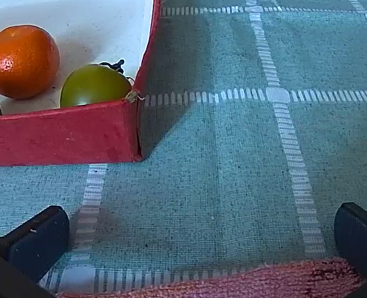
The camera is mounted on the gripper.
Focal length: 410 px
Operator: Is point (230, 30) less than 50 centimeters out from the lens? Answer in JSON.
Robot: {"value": true}
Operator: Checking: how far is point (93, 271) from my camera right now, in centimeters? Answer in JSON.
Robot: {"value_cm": 14.0}
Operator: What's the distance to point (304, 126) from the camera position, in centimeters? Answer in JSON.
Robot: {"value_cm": 19.3}
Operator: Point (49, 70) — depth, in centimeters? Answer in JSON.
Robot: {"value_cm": 20.8}
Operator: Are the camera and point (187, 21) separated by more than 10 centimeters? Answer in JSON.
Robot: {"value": true}
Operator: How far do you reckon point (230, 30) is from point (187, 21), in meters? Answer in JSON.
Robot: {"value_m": 0.033}
